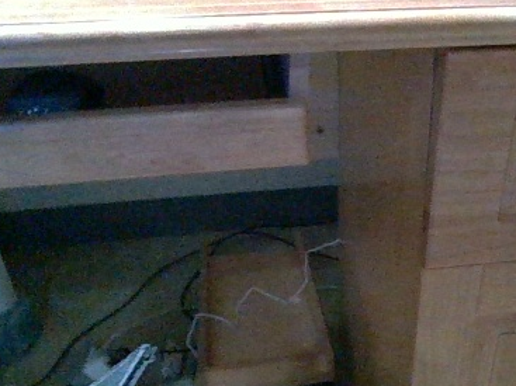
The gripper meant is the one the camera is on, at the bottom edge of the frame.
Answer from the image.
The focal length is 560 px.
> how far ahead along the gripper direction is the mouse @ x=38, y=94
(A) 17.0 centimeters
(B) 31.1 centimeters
B
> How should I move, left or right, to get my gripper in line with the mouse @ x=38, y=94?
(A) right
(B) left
B
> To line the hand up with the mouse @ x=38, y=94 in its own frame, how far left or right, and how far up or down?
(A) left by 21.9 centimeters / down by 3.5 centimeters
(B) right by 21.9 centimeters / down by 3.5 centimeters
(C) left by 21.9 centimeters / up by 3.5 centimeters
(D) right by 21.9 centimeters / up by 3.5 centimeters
A
